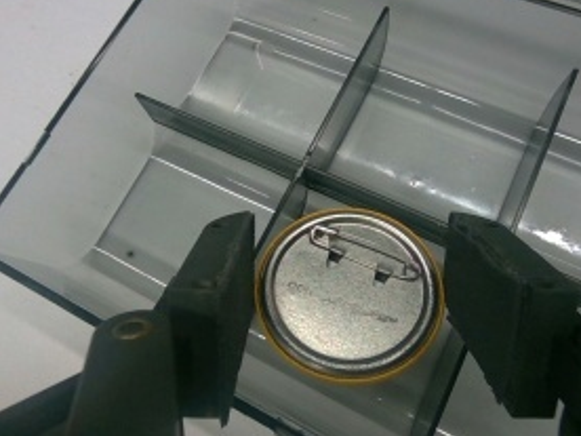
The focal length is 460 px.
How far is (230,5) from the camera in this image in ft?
0.555

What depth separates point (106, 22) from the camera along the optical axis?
7.45 inches

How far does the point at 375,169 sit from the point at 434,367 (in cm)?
6.5

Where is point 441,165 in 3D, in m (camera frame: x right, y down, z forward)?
(0.050, -0.017, 0.149)

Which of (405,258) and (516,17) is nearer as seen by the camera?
(405,258)

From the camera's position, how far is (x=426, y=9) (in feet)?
0.534

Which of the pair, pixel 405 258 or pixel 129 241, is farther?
pixel 129 241

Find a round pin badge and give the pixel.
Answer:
(350, 321)

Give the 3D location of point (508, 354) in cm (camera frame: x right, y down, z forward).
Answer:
(3.4, 2.2, 7.0)

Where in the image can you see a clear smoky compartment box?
(116, 135)

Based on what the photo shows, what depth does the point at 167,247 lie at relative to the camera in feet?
0.509

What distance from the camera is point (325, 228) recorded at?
0.098 metres

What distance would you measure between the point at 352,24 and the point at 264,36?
0.109 ft

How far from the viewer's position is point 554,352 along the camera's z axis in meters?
0.067

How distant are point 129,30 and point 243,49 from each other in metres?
0.051

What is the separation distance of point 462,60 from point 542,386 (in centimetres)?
12.2

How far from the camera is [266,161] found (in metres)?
0.147

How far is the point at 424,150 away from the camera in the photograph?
15.1 cm

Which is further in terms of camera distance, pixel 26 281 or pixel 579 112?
pixel 579 112
